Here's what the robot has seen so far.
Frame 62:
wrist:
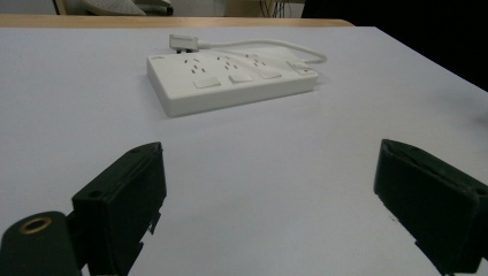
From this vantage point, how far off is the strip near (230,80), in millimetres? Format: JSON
{"estimate_mm": 293}
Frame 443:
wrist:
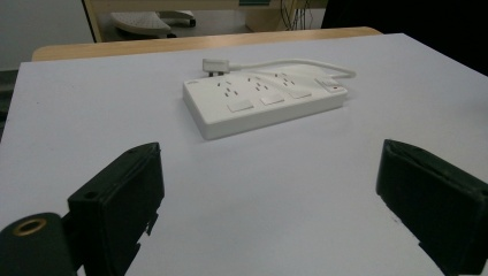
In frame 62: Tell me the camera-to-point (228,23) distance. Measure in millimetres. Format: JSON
{"estimate_mm": 526}
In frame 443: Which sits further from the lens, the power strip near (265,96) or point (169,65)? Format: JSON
{"estimate": "point (169,65)"}
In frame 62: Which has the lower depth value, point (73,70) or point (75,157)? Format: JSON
{"estimate": "point (75,157)"}
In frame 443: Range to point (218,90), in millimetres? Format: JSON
{"estimate_mm": 310}
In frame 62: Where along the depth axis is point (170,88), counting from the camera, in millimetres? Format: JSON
{"estimate_mm": 260}
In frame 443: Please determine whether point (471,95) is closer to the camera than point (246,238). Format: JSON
{"estimate": false}
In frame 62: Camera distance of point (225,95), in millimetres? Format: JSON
{"estimate_mm": 283}
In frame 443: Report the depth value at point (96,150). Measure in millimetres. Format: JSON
{"estimate_mm": 253}
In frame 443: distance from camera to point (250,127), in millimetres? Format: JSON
{"estimate_mm": 299}
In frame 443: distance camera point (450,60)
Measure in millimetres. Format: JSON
{"estimate_mm": 551}
